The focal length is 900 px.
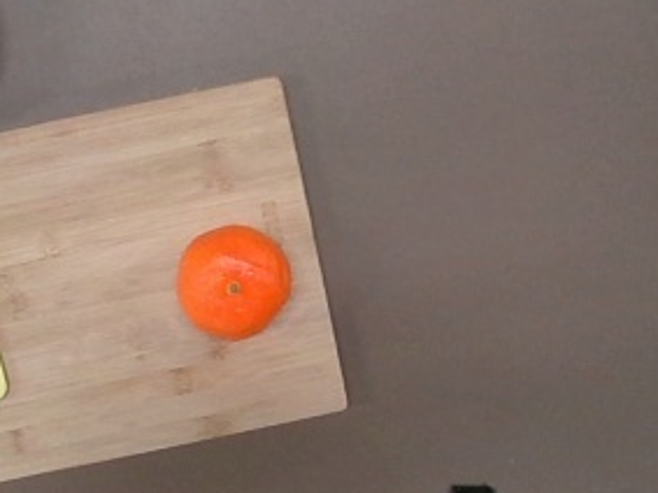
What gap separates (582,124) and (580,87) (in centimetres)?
2.6

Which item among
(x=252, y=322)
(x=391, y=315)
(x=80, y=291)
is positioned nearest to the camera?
(x=252, y=322)

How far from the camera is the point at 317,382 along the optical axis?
2.105 ft

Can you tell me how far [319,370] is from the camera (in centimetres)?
64.1

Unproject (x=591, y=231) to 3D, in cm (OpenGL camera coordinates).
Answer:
(18.5, 1.2, -66.1)

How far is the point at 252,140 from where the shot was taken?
0.612 meters

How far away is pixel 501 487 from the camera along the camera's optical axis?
26.77 inches

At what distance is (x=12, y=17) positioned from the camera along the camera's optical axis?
0.594 m

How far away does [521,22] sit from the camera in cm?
63.4

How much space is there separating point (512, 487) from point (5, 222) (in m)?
0.407

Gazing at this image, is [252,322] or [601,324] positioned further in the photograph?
[601,324]

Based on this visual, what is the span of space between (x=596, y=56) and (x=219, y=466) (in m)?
0.394

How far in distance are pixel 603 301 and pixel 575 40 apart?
0.611 ft

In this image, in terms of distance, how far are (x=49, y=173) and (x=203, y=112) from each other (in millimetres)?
113

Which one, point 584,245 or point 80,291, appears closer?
point 80,291

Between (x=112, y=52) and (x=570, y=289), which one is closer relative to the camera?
(x=112, y=52)

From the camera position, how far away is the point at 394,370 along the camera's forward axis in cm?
65.9

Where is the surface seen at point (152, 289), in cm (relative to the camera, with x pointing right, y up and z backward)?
(-12.3, -2.9, -61.9)

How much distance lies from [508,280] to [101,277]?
0.286m

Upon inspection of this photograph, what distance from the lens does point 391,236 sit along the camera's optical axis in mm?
645

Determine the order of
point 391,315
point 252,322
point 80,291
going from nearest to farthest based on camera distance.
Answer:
point 252,322 < point 80,291 < point 391,315

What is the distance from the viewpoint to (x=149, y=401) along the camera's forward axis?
0.631 meters

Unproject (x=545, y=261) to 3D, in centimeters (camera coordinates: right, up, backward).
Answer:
(15.2, -0.9, -66.0)
